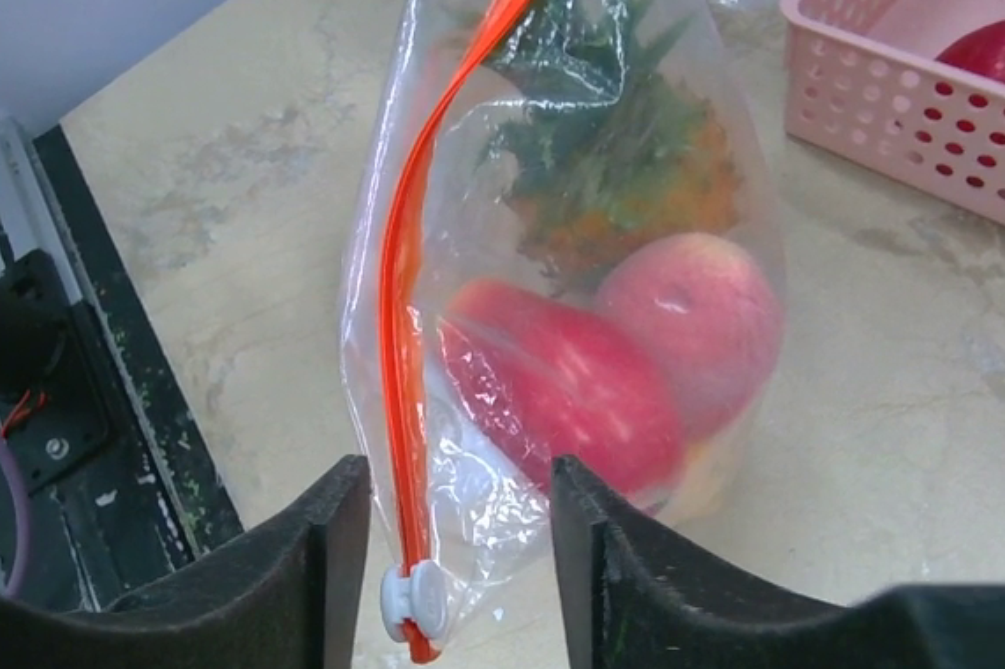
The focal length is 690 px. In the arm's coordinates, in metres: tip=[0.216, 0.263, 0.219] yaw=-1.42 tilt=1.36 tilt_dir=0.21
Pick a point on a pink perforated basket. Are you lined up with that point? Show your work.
Pink perforated basket: at (872, 97)
Where the gripper would land, going straight down: (582, 613)
Error right in the picture ≈ 0.169 m
Error up in the picture ≈ 0.227 m
Picture right, in the arm's axes = (cos(yaw), sin(yaw)) = (cos(-1.42), sin(-1.42)) = (0.150, -0.989)
Picture up, in the arm's axes = (-sin(yaw), cos(yaw)) = (0.989, 0.150)
Move = error right * picture right + error up * picture up = 0.169 * (0.150, -0.989) + 0.227 * (0.989, 0.150) = (0.250, -0.133) m
Target = tip + move = (0.216, 0.263) + (0.250, -0.133) = (0.466, 0.130) m
Length of the move = sqrt(0.250^2 + (-0.133)^2) = 0.283 m
Lined up (within 0.02 m)? 0.283 >= 0.02, so no
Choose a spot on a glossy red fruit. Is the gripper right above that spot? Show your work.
Glossy red fruit: at (986, 50)
Where the gripper would land, going straight down: (582, 613)
Error right in the picture ≈ 0.211 m
Error up in the picture ≈ 0.225 m
Picture right, in the arm's axes = (cos(yaw), sin(yaw)) = (cos(-1.42), sin(-1.42)) = (0.150, -0.989)
Picture up, in the arm's axes = (-sin(yaw), cos(yaw)) = (0.989, 0.150)
Move = error right * picture right + error up * picture up = 0.211 * (0.150, -0.989) + 0.225 * (0.989, 0.150) = (0.254, -0.175) m
Target = tip + move = (0.216, 0.263) + (0.254, -0.175) = (0.470, 0.088) m
Length of the move = sqrt(0.254^2 + (-0.175)^2) = 0.308 m
Lined up (within 0.02 m)? 0.308 >= 0.02, so no
